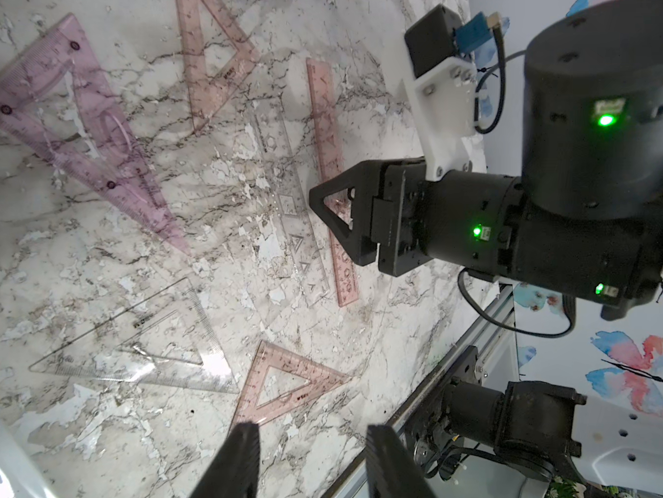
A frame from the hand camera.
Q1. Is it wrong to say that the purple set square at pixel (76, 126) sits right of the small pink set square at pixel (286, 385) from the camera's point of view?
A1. Yes.

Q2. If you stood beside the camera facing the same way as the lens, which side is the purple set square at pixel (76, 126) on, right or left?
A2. Left.

